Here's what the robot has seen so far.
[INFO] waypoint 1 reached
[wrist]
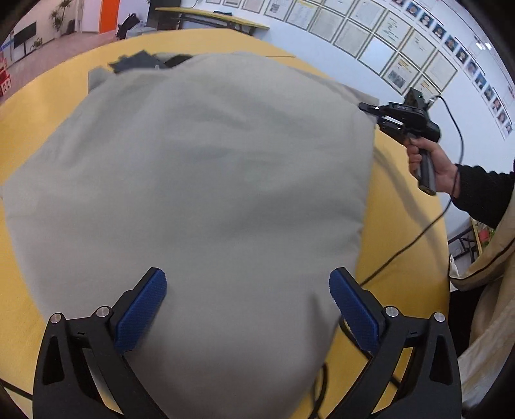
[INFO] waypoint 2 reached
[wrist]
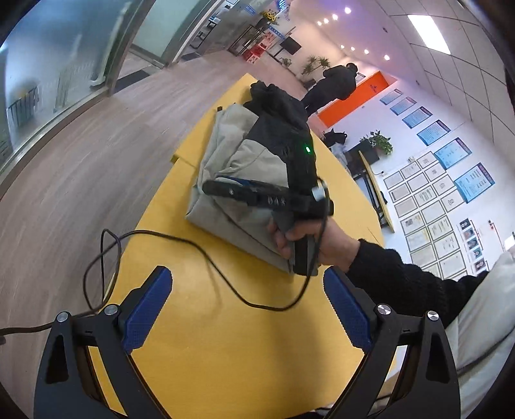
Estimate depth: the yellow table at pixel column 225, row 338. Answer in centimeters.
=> 26.8cm
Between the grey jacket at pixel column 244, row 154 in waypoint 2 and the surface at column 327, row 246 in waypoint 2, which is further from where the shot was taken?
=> the grey jacket at pixel column 244, row 154 in waypoint 2
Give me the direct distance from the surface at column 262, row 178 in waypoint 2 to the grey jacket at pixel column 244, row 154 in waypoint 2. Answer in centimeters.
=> 6.2cm
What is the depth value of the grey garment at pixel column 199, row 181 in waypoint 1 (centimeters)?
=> 14.9cm
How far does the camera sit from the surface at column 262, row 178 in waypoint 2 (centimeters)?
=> 39.3cm
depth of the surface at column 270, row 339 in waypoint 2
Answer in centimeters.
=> 31.9cm
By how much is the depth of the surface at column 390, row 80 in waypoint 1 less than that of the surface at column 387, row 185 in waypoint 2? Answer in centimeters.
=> 133.5cm
